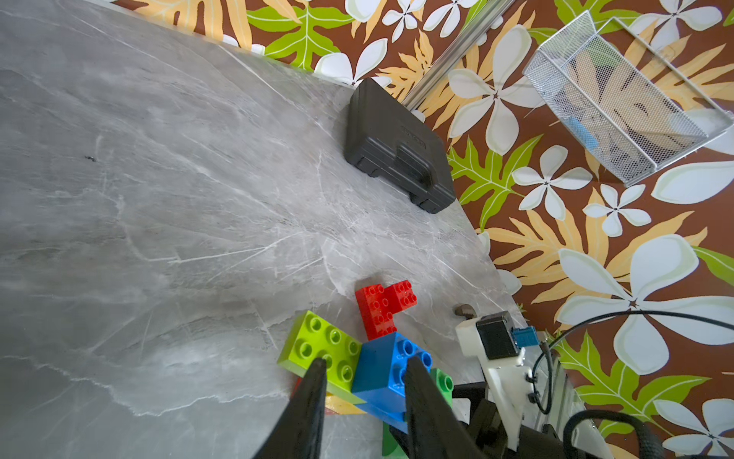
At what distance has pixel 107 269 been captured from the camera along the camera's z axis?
0.193 meters

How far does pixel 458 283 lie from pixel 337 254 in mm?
271

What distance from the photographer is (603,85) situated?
1.633 ft

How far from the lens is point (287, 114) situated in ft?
1.318

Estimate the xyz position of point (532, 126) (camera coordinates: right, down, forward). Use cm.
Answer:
(38.3, -21.5, 58.8)

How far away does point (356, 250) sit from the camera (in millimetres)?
364

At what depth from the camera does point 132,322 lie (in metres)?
0.189

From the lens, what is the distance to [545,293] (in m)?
0.617

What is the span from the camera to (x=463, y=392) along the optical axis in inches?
10.93

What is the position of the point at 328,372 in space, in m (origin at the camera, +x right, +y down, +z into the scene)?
(-0.023, 0.086, 0.163)

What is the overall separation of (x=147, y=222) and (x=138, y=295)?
0.060m

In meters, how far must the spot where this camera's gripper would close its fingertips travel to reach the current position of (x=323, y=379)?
0.016

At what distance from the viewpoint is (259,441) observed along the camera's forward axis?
8.03 inches

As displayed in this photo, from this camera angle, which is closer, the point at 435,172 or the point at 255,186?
the point at 255,186

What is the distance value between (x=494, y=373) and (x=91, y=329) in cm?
31.0

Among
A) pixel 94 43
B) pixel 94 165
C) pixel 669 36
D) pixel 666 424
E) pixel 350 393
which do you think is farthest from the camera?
pixel 666 424

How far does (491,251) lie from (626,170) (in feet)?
1.045

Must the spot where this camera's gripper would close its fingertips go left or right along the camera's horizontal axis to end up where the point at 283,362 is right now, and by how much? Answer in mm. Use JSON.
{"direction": "left", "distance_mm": 51}

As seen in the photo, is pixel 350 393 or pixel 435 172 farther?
pixel 435 172

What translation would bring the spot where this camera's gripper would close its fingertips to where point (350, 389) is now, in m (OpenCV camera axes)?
(-0.010, 0.049, 0.072)

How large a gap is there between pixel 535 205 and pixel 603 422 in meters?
0.469

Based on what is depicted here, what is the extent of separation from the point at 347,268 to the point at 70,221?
0.251m

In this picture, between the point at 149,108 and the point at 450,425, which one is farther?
the point at 149,108

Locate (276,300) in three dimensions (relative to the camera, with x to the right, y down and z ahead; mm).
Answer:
(-90, 70, 262)

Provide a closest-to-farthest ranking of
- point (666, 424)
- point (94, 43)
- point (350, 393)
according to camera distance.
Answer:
point (350, 393) → point (94, 43) → point (666, 424)

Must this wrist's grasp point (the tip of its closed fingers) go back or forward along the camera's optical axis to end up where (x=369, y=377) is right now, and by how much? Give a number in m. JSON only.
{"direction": "forward", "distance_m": 0.066}

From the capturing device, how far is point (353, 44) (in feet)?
1.733
